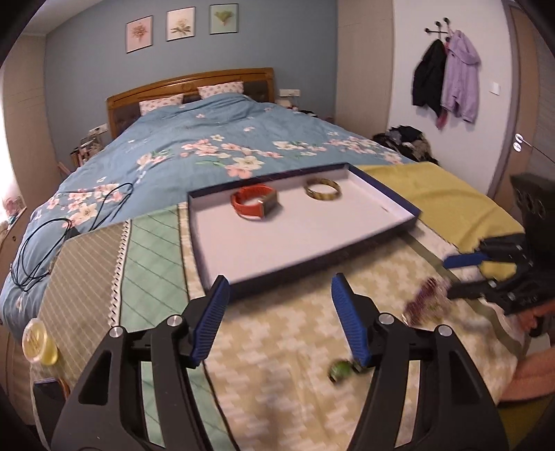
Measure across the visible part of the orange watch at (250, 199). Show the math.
Physical size ≈ 6.9 cm
Edges: (231, 197), (277, 203)
Size in pixels = √((277 − 231)² + (203 − 197)²) = 46 px
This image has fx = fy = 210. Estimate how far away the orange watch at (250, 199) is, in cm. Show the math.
Depth = focal length × physical size ÷ size in pixels = 210 × 6.9 ÷ 46 = 31.5 cm
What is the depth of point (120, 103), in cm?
145.8
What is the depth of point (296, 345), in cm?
15.9
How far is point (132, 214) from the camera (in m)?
0.410
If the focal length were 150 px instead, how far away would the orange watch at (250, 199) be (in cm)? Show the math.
Depth = focal length × physical size ÷ size in pixels = 150 × 6.9 ÷ 46 = 22.5 cm
